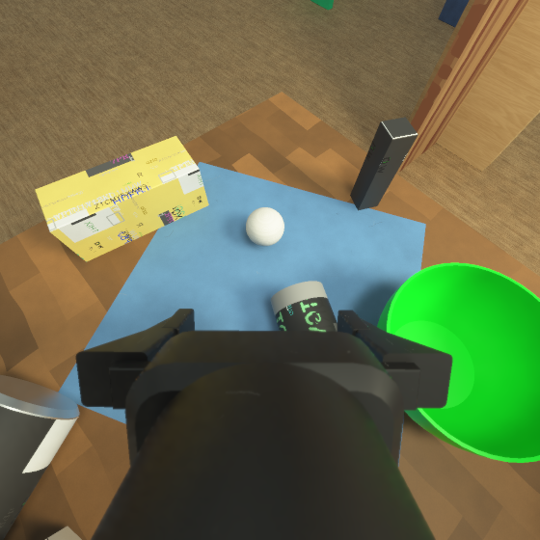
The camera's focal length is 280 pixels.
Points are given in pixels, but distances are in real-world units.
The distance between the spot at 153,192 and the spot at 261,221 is 10.6 cm.
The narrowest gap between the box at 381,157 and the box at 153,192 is 16.7 cm.
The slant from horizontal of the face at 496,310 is 73°.
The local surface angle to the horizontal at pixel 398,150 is 90°.
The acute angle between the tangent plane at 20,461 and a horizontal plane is 64°.
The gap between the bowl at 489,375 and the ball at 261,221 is 11.8 cm.
